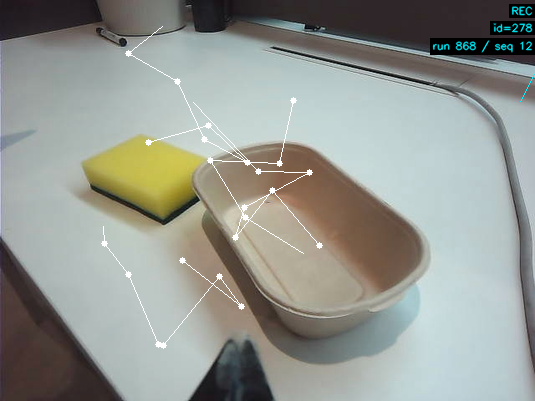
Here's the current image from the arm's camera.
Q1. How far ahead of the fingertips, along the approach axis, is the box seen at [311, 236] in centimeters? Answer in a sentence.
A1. For the fingertips to be even with the box seen at [311, 236], the arm must advance 18.9 centimeters.

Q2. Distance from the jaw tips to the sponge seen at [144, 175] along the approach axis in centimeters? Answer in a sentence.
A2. Along the gripper's pointing direction, the sponge seen at [144, 175] lies ahead of the fingertips by 23.6 centimeters.

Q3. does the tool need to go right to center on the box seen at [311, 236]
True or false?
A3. true

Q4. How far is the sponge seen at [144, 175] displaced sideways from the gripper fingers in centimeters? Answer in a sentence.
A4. Measured sideways from the fingers, the position of the sponge seen at [144, 175] is 11.0 centimeters left.

